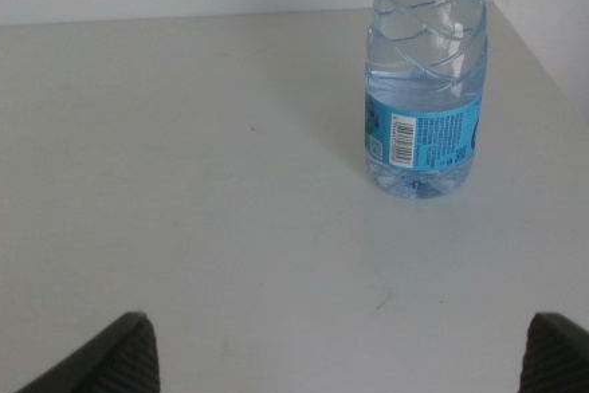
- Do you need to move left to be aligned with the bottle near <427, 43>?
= no
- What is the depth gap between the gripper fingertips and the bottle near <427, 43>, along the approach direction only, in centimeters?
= 21.4
